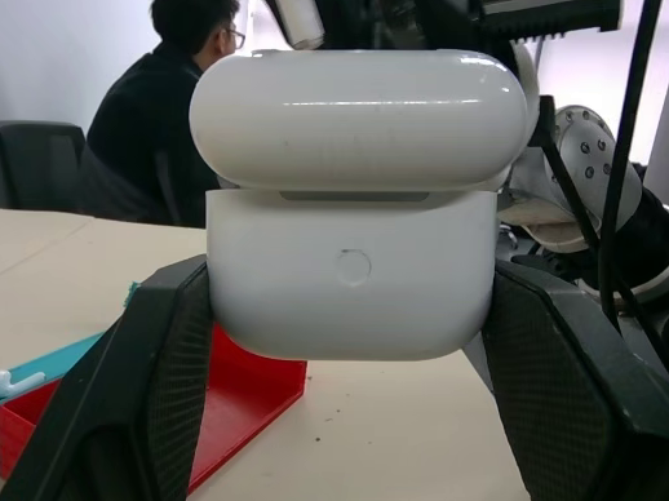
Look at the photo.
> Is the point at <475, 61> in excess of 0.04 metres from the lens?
yep
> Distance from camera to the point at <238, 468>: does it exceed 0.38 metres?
nope
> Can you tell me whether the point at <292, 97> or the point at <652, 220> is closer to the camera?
the point at <292, 97>
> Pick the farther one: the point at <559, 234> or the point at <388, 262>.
the point at <559, 234>
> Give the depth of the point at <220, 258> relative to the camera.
0.086 metres
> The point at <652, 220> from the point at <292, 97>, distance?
0.267 metres
